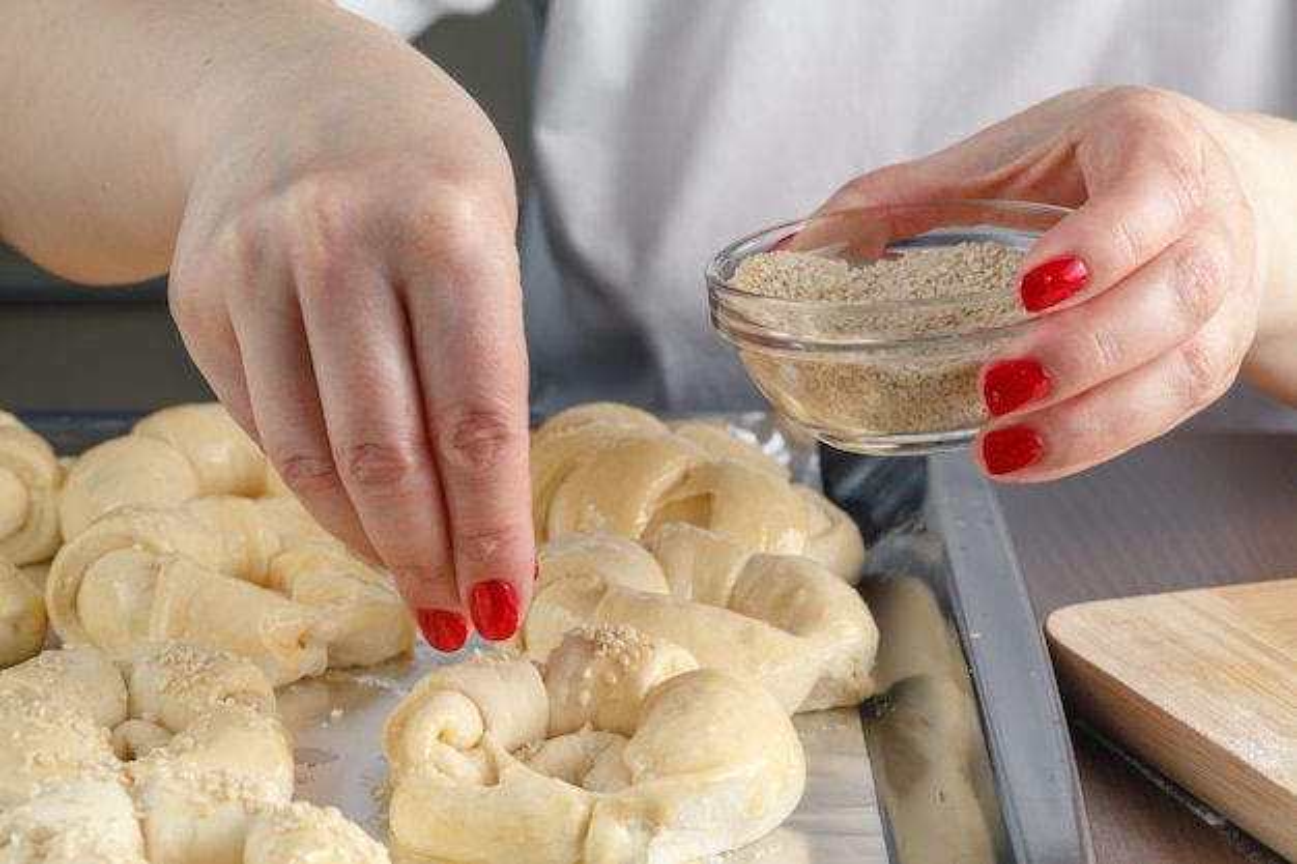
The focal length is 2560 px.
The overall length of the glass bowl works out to 76 millimeters.
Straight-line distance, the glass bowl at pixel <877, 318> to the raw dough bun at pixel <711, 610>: 87 millimeters.
